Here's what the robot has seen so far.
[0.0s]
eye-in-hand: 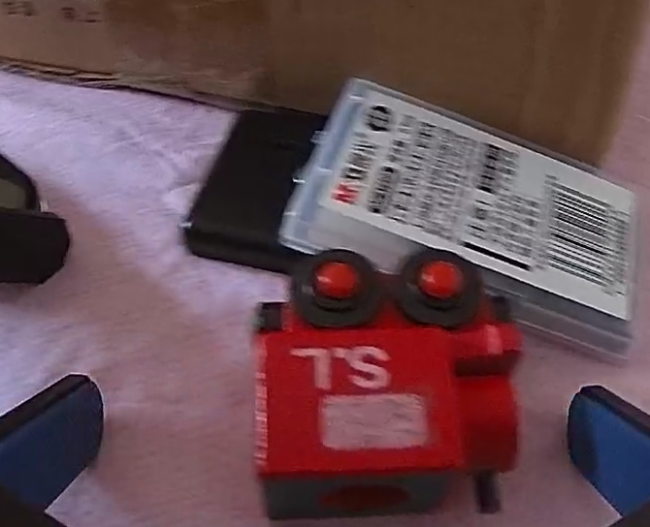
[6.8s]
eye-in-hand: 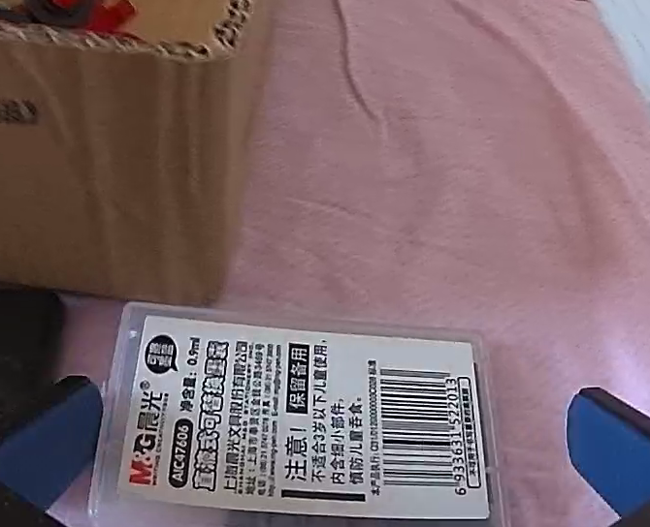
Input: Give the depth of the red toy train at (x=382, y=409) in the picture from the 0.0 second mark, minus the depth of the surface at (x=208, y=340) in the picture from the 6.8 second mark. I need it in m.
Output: -0.034 m
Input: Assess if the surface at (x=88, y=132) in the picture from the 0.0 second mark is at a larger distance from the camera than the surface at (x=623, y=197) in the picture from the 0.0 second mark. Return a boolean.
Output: true
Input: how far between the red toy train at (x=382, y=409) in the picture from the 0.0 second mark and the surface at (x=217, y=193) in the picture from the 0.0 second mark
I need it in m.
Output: approximately 0.084 m
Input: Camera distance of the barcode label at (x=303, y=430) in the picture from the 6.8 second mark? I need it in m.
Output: approximately 0.150 m
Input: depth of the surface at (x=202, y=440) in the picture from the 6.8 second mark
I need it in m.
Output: approximately 0.144 m
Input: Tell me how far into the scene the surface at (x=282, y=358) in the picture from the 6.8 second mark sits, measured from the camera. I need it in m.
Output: approximately 0.159 m
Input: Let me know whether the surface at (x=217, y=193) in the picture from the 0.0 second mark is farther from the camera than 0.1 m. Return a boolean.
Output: true
